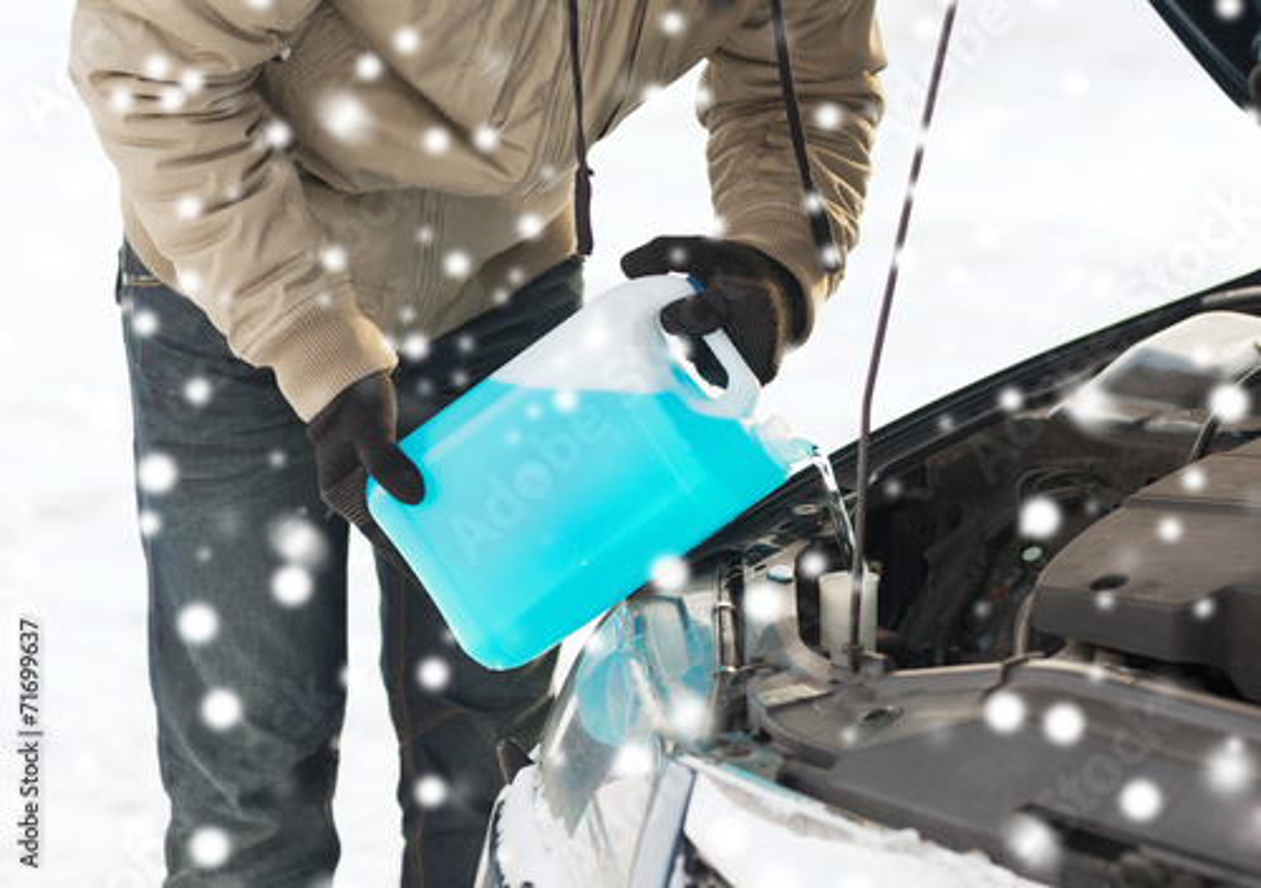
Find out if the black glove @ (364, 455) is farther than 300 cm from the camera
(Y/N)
N.
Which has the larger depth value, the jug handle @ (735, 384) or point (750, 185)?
Point (750, 185).
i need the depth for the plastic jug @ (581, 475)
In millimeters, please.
1409 mm.
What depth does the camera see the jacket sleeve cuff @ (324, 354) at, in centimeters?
145.8 cm.
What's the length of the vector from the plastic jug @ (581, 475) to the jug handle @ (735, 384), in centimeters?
12.3 cm.
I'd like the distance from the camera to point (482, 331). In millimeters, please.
1690 mm.
